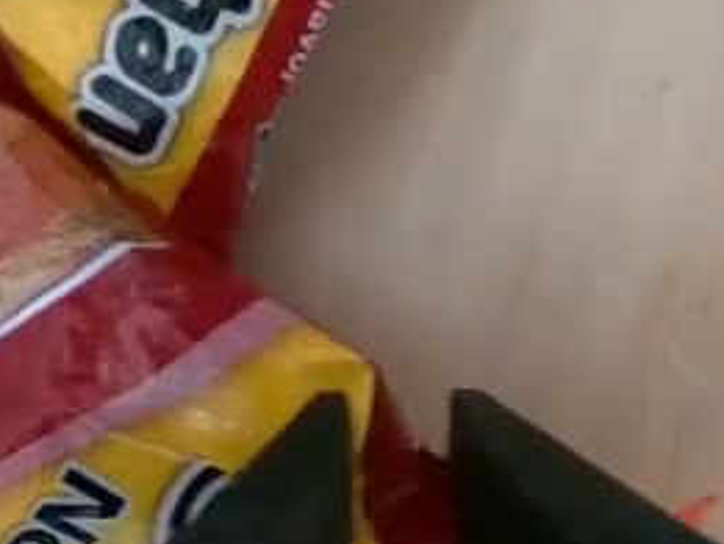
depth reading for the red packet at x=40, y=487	9 cm.
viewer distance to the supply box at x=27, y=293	Not in the image.
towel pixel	Towel not found.
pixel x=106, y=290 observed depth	10 cm.
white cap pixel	No white cap in view.
